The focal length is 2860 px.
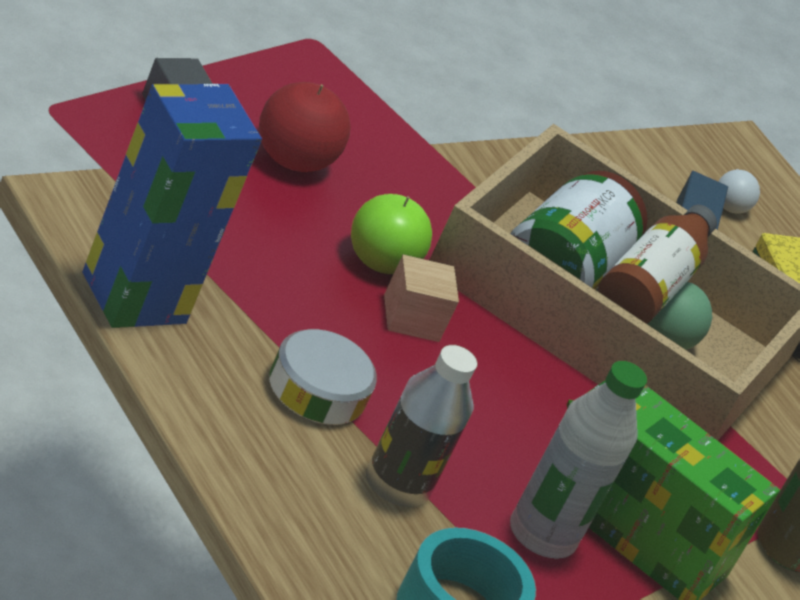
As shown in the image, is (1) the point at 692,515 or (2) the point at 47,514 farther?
(2) the point at 47,514

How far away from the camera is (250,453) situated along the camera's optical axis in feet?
7.515

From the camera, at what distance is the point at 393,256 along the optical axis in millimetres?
2492

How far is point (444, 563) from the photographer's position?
2.245 meters

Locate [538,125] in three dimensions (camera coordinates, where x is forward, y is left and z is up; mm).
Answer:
(4002, -194, 244)

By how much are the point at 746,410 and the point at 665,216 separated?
18.9 cm

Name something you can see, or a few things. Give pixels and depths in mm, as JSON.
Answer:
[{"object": "block", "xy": [421, 298], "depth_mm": 2451}, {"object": "jar", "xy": [586, 225], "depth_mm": 2533}]

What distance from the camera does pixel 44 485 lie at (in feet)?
10.226

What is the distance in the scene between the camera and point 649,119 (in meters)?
4.117

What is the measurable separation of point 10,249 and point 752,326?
1.094 m

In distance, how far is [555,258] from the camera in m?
2.530

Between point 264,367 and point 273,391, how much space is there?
34 millimetres

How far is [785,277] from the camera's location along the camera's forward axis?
8.568 ft

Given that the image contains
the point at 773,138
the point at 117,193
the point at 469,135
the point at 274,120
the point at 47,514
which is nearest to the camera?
the point at 117,193

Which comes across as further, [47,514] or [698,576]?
[47,514]

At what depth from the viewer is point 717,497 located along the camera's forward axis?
228.3cm

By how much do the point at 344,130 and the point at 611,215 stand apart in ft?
0.825

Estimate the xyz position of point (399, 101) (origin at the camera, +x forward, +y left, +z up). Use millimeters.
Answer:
(3925, 1, 272)
